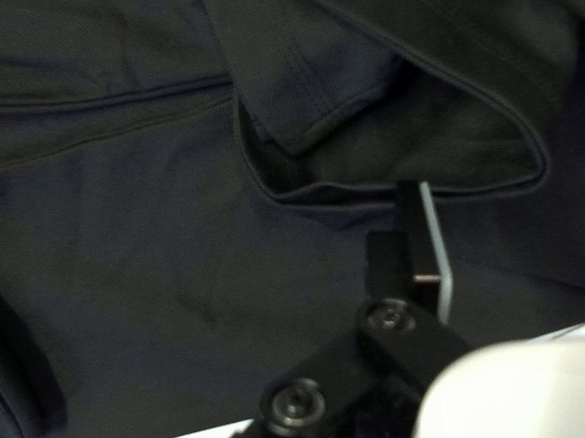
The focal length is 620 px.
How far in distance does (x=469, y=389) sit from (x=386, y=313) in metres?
0.033

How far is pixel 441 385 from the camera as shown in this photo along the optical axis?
0.254ft

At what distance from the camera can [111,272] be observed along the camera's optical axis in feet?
0.797

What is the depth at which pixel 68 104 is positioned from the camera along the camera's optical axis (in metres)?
0.225

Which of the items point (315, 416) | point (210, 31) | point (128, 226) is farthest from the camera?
point (128, 226)

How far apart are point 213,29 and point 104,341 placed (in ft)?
0.418

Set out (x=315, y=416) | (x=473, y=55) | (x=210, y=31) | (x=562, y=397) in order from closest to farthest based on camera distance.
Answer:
(x=562, y=397), (x=315, y=416), (x=473, y=55), (x=210, y=31)

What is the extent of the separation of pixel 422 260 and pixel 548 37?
117mm

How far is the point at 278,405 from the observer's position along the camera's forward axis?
0.317 ft

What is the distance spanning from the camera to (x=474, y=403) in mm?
73

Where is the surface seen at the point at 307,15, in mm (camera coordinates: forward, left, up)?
(203, -5, 67)

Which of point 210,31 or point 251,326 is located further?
point 251,326

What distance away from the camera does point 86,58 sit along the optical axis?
0.728 feet

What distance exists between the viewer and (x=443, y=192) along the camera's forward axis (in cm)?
22.1

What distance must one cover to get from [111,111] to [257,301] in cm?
8.9

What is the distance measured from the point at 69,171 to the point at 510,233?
16.7 cm

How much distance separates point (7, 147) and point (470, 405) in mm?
206

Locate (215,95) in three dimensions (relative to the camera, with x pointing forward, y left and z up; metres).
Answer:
(0.224, 0.027, 0.044)

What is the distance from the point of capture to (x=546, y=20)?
19.4cm

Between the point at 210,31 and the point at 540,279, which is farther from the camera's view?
the point at 540,279

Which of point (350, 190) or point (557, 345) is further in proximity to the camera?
point (350, 190)

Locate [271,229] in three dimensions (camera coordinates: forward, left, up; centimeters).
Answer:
(23.8, 0.8, -0.4)

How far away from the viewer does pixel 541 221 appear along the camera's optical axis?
23.5 cm
